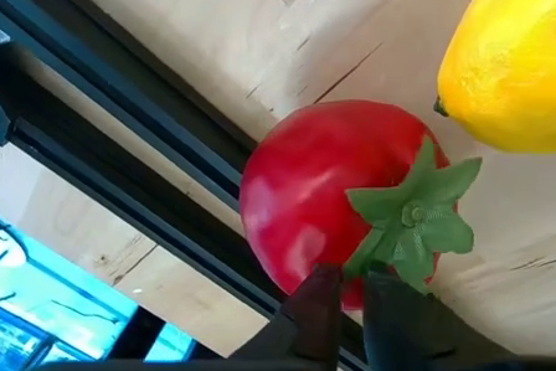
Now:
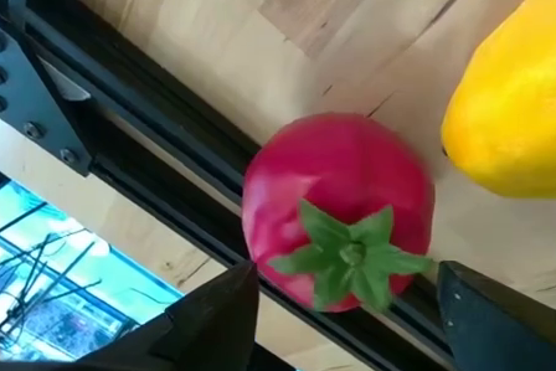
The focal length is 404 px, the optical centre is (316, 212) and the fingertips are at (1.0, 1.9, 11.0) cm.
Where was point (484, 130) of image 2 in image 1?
[501, 65]
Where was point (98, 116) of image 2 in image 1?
[21, 71]
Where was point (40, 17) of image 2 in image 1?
out of view
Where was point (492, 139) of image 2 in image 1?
[510, 74]
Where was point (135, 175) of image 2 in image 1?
[69, 146]
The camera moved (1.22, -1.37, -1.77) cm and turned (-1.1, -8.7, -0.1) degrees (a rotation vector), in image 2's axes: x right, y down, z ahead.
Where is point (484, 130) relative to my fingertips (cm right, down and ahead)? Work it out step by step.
Same point in image 1: (501, 65)
Lens distortion: small
With the camera's turn undone = (501, 65) rotated by (1.1, 8.7, 0.1) degrees = (584, 43)
Parallax in x = 584 - 484 = 100 px
Pixels from centre = 584 - 316 = 268 px
Depth = (focal length × move right - pixels from centre × move ahead) / parallax = (404 × 1.22 - 268 × (-1.77)) / 100 = (492.88 - (-474.36)) / 100 = 967.24 / 100 = 9.7 cm
Right of the camera = (x - centre x) × depth / focal length = (484 - 316) × 9.7 / 404 = 4.0 cm
Down from the camera = (y - centre y) × depth / focal length = (130 - 212) × 9.7 / 404 = -2.0 cm
From the fingertips = (right, down, depth) - fingertips = (4.0, -2.0, 9.7) - (1.0, 1.9, 11.0) = (3.0, -3.9, -1.3) cm
If I closed now, would that point be between the fingertips? no
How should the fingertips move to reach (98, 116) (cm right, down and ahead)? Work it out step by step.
Same point in image 1: (21, 71)
Lens distortion: small
With the camera's turn undone = (21, 71) rotated by (1.1, 8.7, 0.1) degrees = (105, 75)
Parallax in y = 75 - 116 = -41 px
Pixels from centre = 75 - 212 = -137 px
Depth = (focal length × move down - pixels from centre × move ahead) / parallax = (404 × (-1.37) - (-137) × (-1.77)) / (-41) = (-553.48 - 242.49) / (-41) = -795.97 / (-41) = 19.4 cm
Right of the camera ≈ -10.6 cm
Down from the camera ≈ -4.7 cm
From the fingertips = (right, down, depth) - fingertips = (-10.6, -4.7, 19.4) - (1.0, 1.9, 11.0) = (-11.6, -6.6, 8.4) cm
If I closed now, would that point be between the fingertips? no
